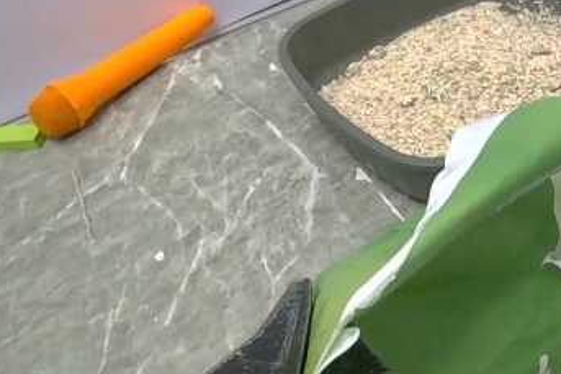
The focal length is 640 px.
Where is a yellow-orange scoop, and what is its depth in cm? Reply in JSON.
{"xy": [72, 100], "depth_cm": 61.4}
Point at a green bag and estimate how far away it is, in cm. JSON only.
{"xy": [498, 299], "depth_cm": 16.3}
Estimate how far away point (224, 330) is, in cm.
45.5
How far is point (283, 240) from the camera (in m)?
0.50
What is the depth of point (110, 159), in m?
0.60
